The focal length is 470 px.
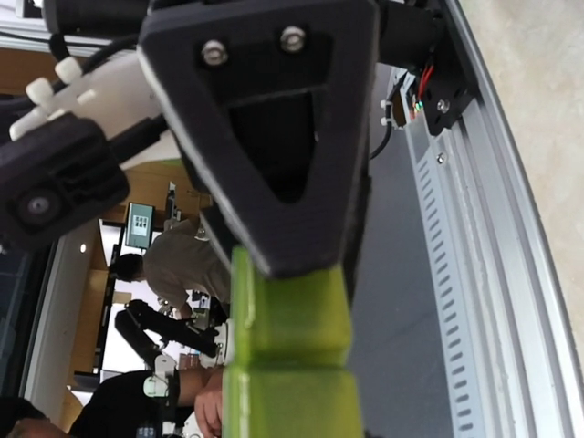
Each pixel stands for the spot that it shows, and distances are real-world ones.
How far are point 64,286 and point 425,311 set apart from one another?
18.076 feet

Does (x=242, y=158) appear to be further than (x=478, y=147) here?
No

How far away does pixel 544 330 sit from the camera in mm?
257

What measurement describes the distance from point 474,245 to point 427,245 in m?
0.073

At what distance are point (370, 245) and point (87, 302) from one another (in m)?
5.438

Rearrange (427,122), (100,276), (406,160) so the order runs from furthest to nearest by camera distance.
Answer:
(100,276) > (406,160) > (427,122)

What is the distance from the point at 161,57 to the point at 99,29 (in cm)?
12.0

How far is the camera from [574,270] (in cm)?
24.2

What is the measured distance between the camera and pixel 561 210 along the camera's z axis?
258 mm

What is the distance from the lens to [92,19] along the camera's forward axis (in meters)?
0.195

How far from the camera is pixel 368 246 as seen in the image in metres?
0.546

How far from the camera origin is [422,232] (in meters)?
0.422

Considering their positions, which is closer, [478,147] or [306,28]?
[306,28]

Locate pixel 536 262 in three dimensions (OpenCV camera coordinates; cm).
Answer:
(15.8, 2.7, 27.4)

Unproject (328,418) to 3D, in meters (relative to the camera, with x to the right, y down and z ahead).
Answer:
(0.007, 0.034, 0.076)

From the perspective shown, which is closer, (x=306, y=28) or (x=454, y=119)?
(x=306, y=28)

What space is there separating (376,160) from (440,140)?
0.150 meters

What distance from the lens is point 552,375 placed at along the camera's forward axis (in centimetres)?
24.5

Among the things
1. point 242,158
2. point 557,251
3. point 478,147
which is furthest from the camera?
point 478,147

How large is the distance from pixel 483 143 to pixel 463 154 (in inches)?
1.14

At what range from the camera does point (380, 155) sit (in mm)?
546

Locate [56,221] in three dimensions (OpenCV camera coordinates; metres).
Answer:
(-0.084, 0.001, 0.158)

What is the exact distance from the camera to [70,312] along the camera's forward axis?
5.165 m
